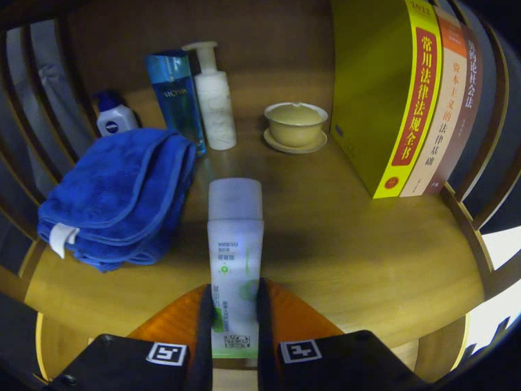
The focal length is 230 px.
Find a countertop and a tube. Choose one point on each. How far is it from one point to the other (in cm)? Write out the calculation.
Countertop: pixel (339, 249), depth ~ 25.4 cm
Tube: pixel (234, 242), depth ~ 11.9 cm
Gap in the image plane ~ 13.8 cm
Depth gap = 25.4 - 11.9 = 13.5 cm
Total distance = sqrt(gap in the image plane**2 + depth gap**2) = sqrt(13.8**2 + 13.5**2) = 19.3 cm
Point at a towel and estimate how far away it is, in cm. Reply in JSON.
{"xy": [119, 193], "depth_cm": 21.1}
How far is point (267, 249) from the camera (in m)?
0.269
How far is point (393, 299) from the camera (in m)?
0.187
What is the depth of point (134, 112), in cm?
39.1
